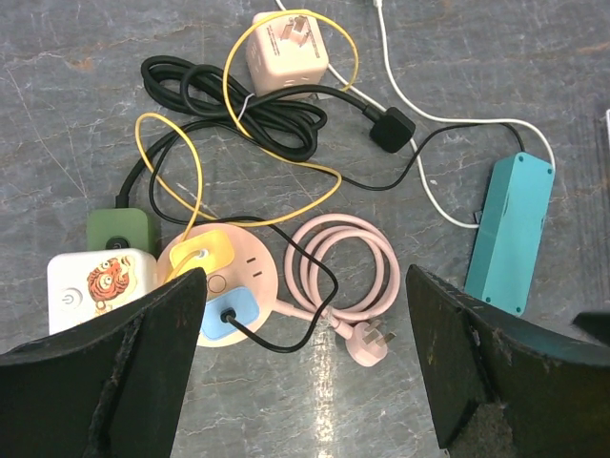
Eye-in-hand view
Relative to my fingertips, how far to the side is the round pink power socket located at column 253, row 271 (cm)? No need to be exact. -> 5 cm to the left to line up with the round pink power socket located at column 253, row 271.
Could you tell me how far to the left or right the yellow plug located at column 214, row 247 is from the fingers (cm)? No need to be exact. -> Something like 7 cm to the left.
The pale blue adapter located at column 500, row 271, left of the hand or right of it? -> Right.
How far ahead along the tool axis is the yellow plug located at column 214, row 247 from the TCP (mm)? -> Close to 79 mm.
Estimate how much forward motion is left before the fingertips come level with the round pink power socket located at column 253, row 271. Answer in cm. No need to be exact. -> 9 cm.
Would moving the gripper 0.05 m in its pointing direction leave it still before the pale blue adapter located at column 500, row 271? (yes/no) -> Yes
